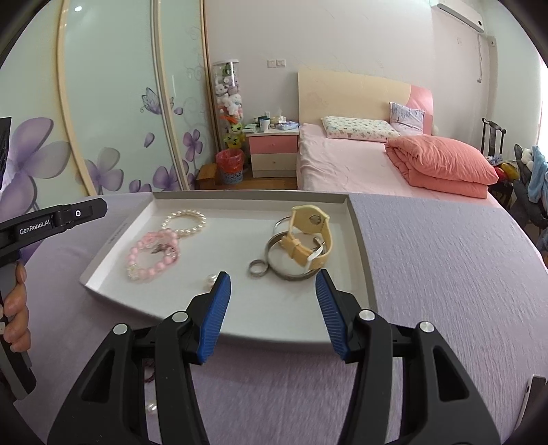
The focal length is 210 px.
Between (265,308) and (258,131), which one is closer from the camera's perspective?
(265,308)

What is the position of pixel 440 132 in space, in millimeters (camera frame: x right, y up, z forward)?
(1979, 1064, 1725)

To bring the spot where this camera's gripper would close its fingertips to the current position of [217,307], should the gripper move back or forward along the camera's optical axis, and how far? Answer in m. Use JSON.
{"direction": "back", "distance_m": 0.038}

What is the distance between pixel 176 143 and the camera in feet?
4.389

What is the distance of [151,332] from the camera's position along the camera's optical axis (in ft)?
0.224

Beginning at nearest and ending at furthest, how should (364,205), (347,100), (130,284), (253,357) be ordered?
(253,357) → (130,284) → (364,205) → (347,100)

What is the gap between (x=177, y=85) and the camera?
1244mm

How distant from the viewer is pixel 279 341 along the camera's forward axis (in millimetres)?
133

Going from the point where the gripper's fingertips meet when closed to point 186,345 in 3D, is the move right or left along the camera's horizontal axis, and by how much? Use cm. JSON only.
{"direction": "left", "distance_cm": 3.2}

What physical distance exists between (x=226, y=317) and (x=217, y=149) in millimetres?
2227

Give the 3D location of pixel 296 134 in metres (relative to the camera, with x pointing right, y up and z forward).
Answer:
(0.200, 0.764, 1.721)

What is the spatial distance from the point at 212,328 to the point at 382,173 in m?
1.235

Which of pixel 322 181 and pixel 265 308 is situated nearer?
pixel 265 308

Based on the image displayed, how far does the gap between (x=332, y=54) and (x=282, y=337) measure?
223.9cm

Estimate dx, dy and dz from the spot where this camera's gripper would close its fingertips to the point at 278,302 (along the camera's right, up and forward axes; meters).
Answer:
(0.004, -0.041, 0.067)

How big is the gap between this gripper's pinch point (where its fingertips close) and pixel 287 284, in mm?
88

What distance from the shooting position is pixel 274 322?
179 millimetres

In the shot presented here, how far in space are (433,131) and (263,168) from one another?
1958 mm

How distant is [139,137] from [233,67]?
1.145 metres

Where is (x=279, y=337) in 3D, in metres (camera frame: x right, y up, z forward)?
(0.006, -0.101, 0.166)

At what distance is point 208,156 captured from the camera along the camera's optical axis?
195.7 cm

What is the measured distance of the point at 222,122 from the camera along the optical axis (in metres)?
1.837

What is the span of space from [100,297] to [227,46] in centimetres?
228.7

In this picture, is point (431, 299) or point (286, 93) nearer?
point (431, 299)

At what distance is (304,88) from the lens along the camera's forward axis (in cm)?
169.5

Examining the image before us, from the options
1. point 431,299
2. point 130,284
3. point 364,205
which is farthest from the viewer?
point 364,205

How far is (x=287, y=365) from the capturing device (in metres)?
0.146
